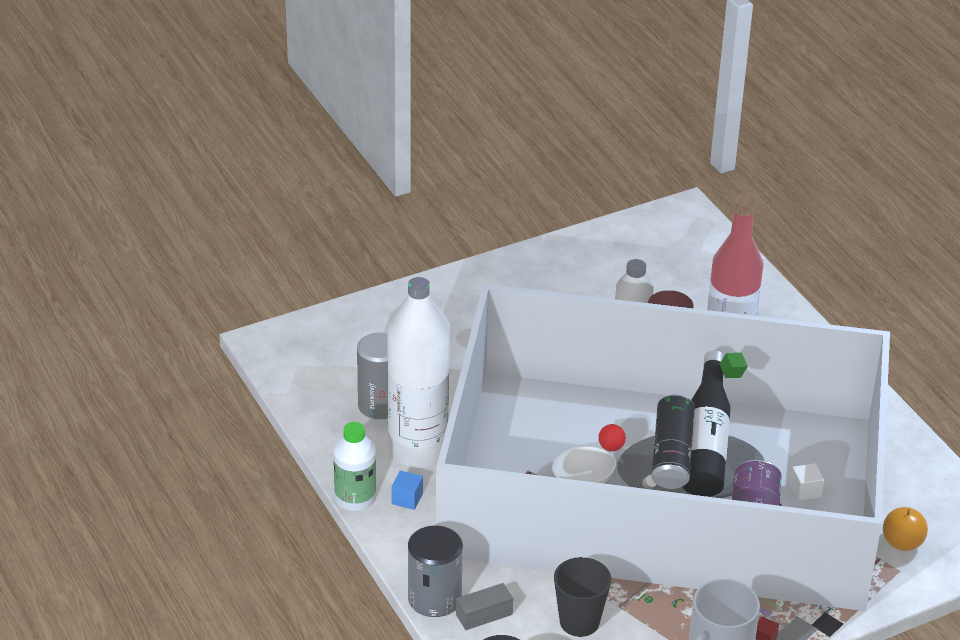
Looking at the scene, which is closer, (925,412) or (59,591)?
(59,591)

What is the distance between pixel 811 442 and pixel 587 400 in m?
0.34

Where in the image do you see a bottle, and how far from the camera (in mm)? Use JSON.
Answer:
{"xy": [418, 378], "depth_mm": 3310}

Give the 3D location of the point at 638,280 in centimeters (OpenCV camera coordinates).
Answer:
(24.1, -6.0, 356.9)

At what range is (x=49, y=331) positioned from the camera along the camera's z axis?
15.405 feet

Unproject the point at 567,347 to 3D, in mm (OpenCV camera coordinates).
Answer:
(131, 41, 3521)

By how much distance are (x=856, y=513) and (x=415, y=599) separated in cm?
66.0

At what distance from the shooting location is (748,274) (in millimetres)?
3479

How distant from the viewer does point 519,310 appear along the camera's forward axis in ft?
11.45

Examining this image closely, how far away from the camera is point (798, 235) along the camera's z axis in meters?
4.98

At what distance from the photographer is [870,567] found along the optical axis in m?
3.17

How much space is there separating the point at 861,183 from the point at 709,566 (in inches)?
82.02

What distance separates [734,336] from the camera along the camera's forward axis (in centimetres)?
345.6

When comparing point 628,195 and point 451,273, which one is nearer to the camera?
point 451,273

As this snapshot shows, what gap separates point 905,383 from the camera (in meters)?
4.63

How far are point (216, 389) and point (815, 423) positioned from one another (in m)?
1.47

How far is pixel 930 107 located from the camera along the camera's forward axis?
17.577 feet

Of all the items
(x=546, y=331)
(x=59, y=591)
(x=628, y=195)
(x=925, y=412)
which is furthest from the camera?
(x=628, y=195)
